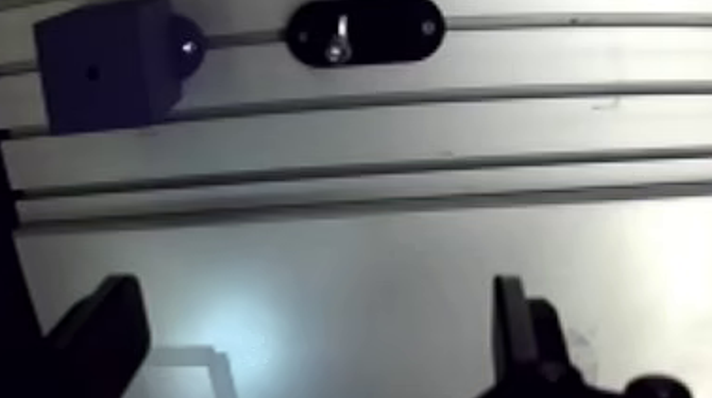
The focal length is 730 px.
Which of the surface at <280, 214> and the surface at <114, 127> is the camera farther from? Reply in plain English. Looking at the surface at <280, 214> and the surface at <114, 127>, the one further back is the surface at <280, 214>.
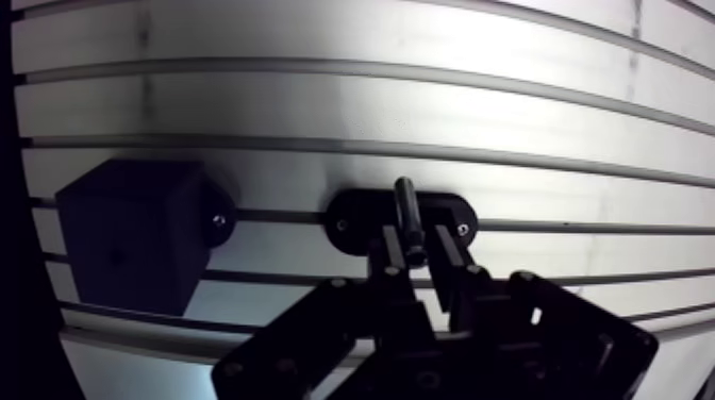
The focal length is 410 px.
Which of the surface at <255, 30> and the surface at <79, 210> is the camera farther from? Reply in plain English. Looking at the surface at <255, 30> and the surface at <79, 210>, the one further back is the surface at <255, 30>.
